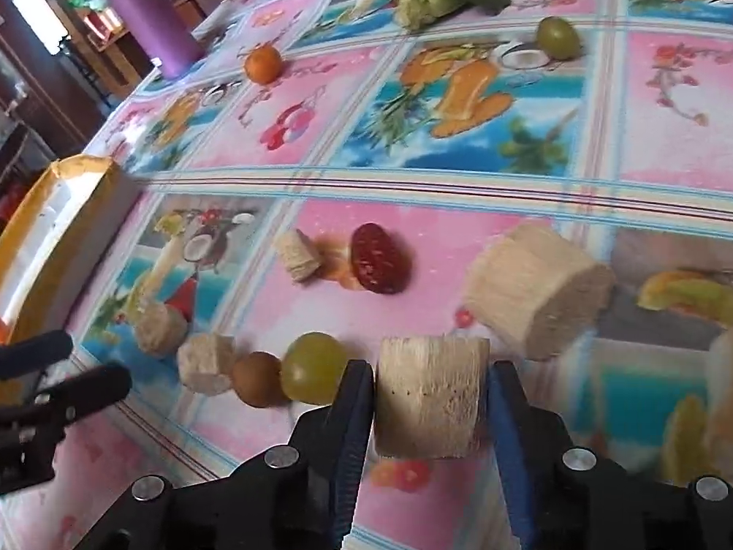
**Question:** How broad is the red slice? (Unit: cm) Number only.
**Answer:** 2.0

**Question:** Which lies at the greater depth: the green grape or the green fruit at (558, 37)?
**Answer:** green fruit

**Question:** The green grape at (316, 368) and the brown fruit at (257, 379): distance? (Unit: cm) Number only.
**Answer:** 2.5

